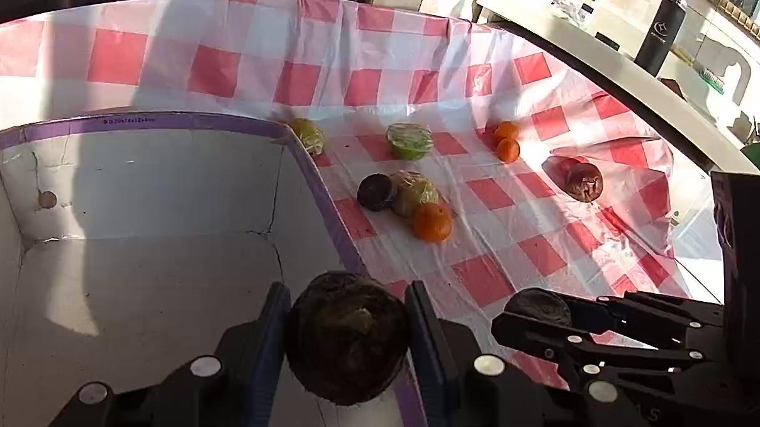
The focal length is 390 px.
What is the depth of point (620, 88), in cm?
62.3
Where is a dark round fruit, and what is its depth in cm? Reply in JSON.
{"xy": [348, 339], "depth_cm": 9.7}
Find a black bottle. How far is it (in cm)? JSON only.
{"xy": [660, 31], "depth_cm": 57.3}
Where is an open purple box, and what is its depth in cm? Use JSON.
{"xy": [150, 188], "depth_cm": 28.2}
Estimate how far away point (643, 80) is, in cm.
57.8
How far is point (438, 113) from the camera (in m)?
0.60
